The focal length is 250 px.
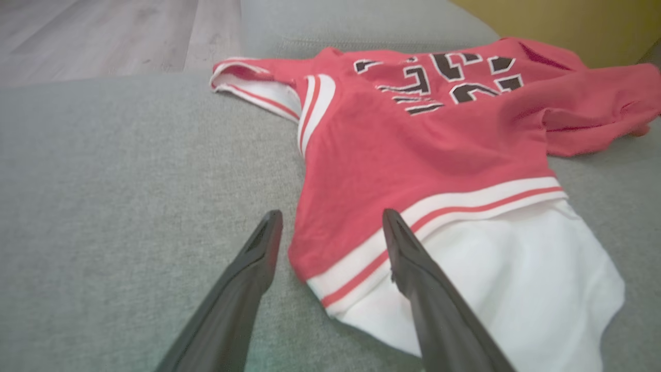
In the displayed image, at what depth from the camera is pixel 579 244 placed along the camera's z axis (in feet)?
0.407

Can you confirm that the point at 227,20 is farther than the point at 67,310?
Yes

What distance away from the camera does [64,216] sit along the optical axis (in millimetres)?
122

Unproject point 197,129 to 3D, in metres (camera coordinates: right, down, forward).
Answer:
(-0.092, -0.047, 0.172)

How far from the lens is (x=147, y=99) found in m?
0.194

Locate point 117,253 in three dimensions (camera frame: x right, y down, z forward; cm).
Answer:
(-9.7, 2.5, 11.2)

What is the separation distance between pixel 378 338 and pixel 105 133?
0.209 meters

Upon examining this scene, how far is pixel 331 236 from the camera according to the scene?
0.119 meters

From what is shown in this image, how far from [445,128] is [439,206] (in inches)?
2.27

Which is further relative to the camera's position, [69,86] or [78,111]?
[69,86]

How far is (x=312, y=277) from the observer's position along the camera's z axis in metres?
0.109

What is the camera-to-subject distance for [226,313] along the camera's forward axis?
63mm

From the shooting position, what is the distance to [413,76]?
0.711ft

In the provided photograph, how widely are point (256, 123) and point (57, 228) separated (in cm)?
12.4

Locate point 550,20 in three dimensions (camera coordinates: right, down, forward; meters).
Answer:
(0.471, -0.381, 0.513)

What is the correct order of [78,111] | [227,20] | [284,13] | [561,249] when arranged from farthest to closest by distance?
1. [227,20]
2. [284,13]
3. [78,111]
4. [561,249]

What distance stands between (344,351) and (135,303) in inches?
3.38

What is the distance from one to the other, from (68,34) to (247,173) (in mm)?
1659

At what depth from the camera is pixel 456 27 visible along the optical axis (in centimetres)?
50.7

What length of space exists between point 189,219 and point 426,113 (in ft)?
0.496

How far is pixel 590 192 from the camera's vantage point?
165mm

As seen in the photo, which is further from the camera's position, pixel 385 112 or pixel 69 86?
pixel 69 86

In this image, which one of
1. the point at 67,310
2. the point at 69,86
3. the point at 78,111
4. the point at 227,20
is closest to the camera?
the point at 67,310
